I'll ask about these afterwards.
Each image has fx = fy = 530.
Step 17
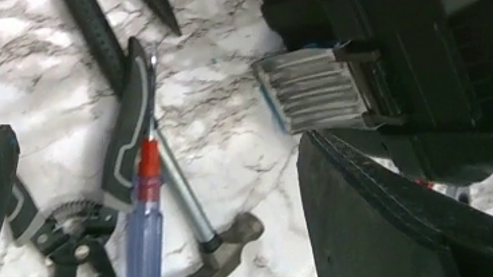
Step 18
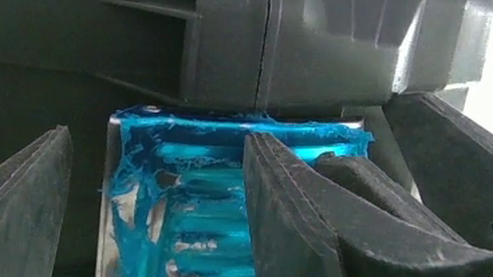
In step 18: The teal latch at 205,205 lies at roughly 15 cm from the camera.
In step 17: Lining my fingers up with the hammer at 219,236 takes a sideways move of 3 cm to the right.
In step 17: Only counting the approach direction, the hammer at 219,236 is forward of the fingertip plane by 6 cm.
